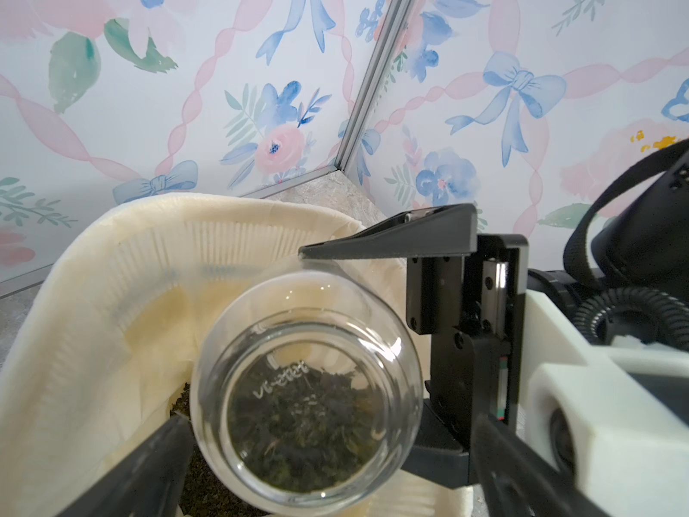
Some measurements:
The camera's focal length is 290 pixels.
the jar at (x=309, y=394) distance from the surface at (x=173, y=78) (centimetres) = 48.1
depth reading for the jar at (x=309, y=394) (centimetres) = 9.1
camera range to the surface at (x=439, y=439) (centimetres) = 14.4
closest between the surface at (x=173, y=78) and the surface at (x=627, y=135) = surface at (x=173, y=78)
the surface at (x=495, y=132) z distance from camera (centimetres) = 59.0
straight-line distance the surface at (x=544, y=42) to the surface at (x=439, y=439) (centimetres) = 61.4
